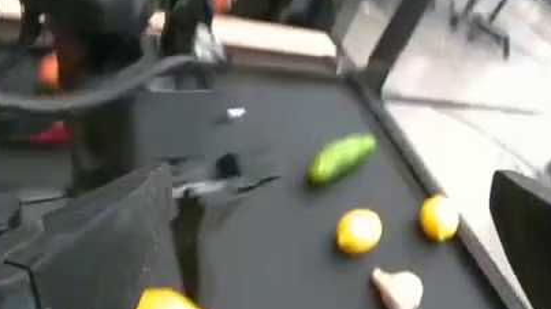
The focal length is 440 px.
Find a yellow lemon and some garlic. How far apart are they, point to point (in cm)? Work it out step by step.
Yellow lemon: pixel (357, 234), depth ≈ 56.4 cm
Garlic: pixel (399, 285), depth ≈ 53.1 cm
Difference in the image plane ≈ 7.0 cm
Depth difference = 56.4 - 53.1 = 3.3 cm
Distance = √(difference in the image plane² + depth difference²) = √(7.0² + 3.3²) = 7.7 cm
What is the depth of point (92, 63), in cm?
23.7
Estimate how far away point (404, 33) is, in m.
2.26
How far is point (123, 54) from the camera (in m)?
0.24
